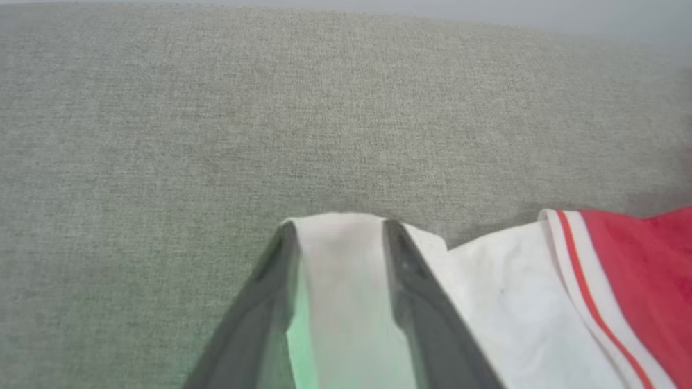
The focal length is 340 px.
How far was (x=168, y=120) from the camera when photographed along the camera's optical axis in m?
0.15

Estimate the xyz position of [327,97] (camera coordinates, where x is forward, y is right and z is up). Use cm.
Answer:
(16.7, -0.9, 4.9)

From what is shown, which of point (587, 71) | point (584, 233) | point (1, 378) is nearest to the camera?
point (1, 378)

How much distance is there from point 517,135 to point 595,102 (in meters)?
0.06

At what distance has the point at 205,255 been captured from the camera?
0.453 ft

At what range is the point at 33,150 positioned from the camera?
145mm

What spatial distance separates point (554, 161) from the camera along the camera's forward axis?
166 mm

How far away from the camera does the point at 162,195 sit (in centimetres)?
14.4

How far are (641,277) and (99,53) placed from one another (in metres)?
0.28

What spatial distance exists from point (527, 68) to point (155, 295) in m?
0.21

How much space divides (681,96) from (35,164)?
344 mm

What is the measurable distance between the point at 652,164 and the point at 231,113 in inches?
8.52

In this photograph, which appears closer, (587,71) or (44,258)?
(44,258)

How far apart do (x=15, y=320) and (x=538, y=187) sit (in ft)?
0.74

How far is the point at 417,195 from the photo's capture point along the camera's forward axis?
6.07 inches

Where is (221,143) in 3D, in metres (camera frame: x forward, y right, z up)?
(0.154, -0.057, 0.024)

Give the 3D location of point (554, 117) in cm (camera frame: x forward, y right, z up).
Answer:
(17.6, 11.0, 4.1)

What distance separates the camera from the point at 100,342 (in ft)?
0.41

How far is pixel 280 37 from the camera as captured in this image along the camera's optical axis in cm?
17.9

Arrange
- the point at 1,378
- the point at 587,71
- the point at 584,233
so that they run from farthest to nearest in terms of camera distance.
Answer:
the point at 587,71
the point at 584,233
the point at 1,378

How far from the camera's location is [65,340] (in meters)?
0.12

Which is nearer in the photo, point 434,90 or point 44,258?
point 44,258
